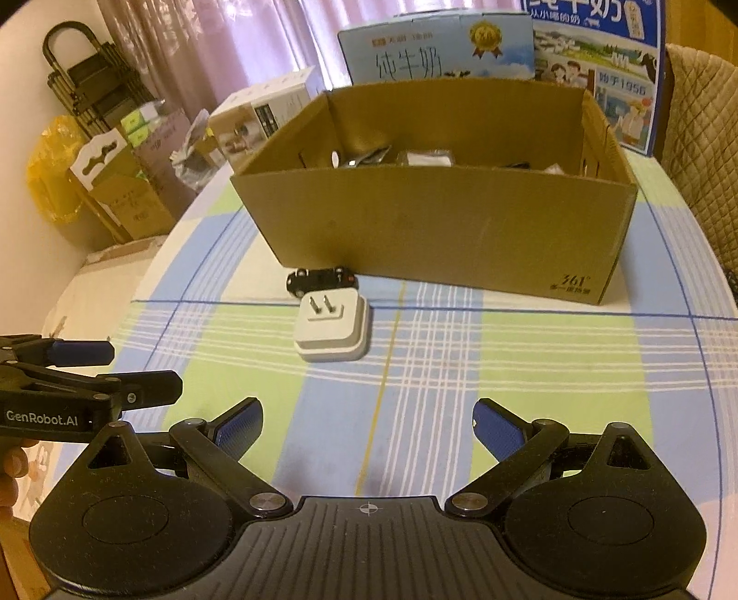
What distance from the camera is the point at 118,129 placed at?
3.341ft

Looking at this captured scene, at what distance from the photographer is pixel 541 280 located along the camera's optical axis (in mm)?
258

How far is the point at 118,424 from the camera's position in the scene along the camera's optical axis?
74 millimetres

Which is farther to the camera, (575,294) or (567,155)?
(567,155)

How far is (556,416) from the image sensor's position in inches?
8.56

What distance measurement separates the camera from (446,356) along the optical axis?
0.889 ft

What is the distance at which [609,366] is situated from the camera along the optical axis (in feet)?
0.74

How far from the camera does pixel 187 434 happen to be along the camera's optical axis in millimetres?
80

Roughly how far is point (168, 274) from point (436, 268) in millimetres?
378

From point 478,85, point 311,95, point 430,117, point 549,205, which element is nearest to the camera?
point 549,205

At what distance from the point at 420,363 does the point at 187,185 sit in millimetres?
1195

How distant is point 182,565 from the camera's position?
1.43 inches

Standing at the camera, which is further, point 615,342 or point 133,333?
point 133,333

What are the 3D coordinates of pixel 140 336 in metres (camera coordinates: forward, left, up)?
(0.379, 0.297, -0.022)

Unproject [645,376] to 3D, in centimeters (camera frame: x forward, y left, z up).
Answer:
(20.9, -22.3, -4.6)

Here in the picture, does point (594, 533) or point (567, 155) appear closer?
point (594, 533)

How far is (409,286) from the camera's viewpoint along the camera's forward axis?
320mm

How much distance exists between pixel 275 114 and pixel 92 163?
1.14 meters

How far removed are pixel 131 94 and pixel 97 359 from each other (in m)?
1.90

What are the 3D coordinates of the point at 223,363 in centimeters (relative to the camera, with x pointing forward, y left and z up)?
(32.1, 14.5, -4.4)

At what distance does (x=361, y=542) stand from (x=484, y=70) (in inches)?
20.72

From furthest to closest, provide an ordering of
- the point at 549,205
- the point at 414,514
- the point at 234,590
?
1. the point at 549,205
2. the point at 414,514
3. the point at 234,590

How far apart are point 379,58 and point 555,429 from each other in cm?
48.7
